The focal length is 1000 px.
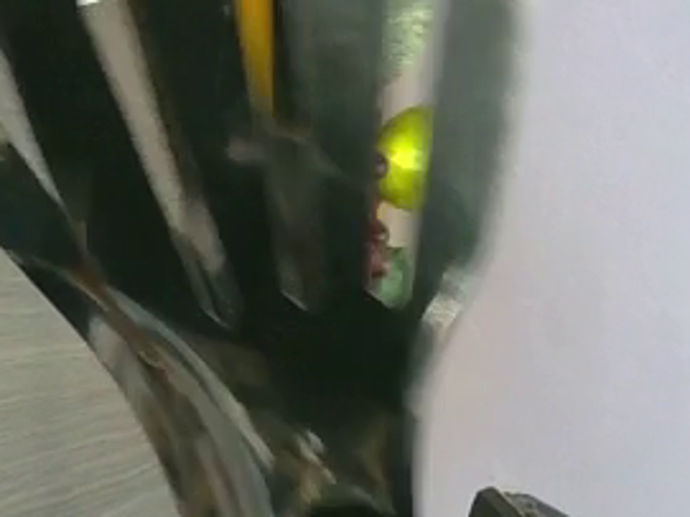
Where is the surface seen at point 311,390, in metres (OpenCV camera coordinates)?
(-0.005, 0.018, 0.135)

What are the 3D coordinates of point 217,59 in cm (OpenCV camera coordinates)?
(-1.5, -2.2, 11.7)

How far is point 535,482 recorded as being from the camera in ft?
2.68

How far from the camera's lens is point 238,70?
0.12 m

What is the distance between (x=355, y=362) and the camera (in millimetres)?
133

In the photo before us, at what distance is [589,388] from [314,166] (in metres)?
0.73

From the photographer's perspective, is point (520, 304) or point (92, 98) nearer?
point (92, 98)

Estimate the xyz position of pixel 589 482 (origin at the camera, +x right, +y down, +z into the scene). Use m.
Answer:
(0.194, 0.180, 0.807)

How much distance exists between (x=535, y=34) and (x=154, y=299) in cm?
75.2

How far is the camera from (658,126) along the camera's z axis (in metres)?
0.81

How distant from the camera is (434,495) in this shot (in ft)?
2.75

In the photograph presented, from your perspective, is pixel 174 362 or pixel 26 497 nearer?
pixel 174 362

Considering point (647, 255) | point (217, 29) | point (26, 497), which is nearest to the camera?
point (217, 29)

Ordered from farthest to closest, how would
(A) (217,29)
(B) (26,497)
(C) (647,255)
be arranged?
(C) (647,255)
(B) (26,497)
(A) (217,29)

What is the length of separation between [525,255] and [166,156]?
72.7cm

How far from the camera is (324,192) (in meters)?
0.12

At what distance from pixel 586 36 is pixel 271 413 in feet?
2.44

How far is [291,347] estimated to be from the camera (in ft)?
0.43

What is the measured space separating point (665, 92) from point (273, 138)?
742mm

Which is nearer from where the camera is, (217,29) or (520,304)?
(217,29)

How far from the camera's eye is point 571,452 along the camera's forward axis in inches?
31.94

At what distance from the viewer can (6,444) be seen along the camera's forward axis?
15.57 inches

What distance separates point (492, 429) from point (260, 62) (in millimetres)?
740
